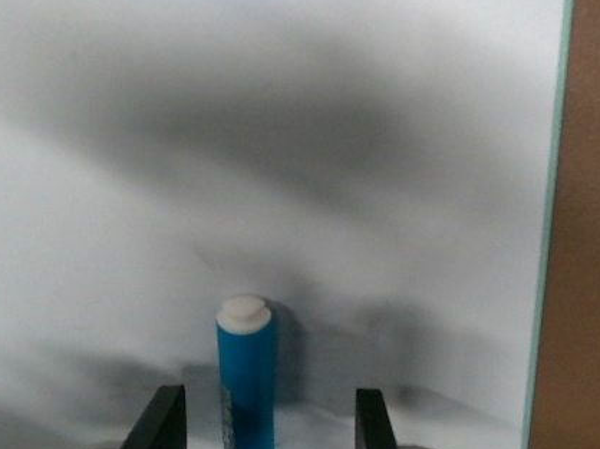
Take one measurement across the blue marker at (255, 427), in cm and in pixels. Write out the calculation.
Actual span: about 1.5 cm
Endpoints: (223, 427), (273, 427)
Span in pixels = 273 - 223 = 50 px
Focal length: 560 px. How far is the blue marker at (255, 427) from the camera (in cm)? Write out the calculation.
Distance from the camera = focal length * actual span / span in pixels = 560 * 1.5 / 50 = 16.8 cm
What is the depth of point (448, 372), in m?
0.17
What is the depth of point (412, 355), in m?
0.17
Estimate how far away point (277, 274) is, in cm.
16.0
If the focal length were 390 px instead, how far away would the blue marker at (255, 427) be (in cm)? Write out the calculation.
Distance from the camera = focal length * actual span / span in pixels = 390 * 1.5 / 50 = 11.7 cm
